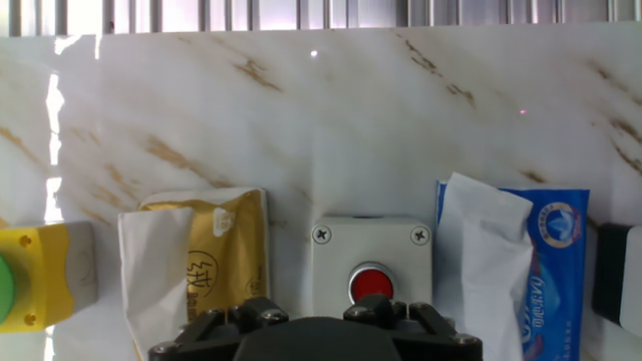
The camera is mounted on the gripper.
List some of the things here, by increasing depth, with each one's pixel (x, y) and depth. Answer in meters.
blue tissue pack: [557, 221], 0.305 m
yellow tissue pack: [227, 267], 0.310 m

